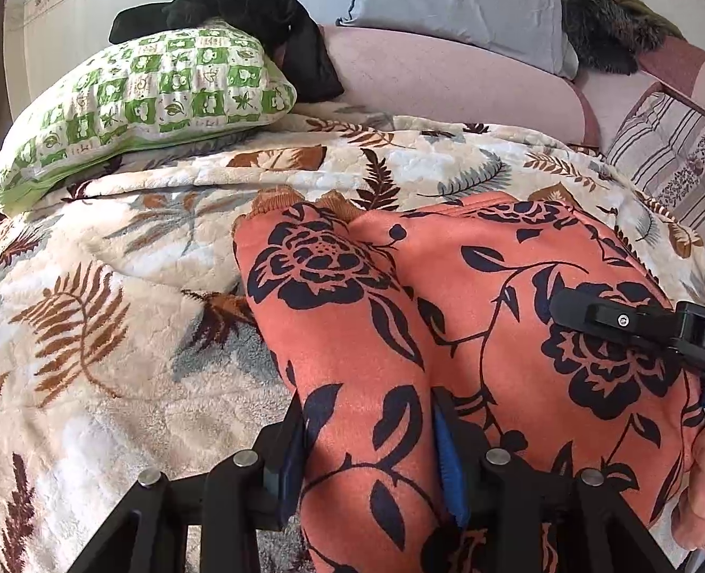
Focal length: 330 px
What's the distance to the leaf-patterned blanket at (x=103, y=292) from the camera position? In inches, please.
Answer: Maybe 8.5 in.
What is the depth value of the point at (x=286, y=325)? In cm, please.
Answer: It's about 12.3 cm away.
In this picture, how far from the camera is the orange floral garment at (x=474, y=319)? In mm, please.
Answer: It's 153 mm away.
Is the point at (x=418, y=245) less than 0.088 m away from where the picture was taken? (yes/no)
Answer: no
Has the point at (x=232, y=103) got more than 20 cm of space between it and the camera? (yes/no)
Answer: yes
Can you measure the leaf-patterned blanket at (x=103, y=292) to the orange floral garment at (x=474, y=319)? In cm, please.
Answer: My estimate is 27.5 cm.
